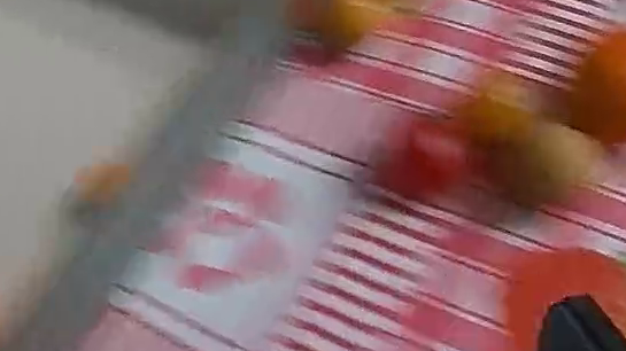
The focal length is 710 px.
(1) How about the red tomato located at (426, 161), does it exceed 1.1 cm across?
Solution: yes
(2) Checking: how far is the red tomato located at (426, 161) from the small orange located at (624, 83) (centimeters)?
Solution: 6.2 cm
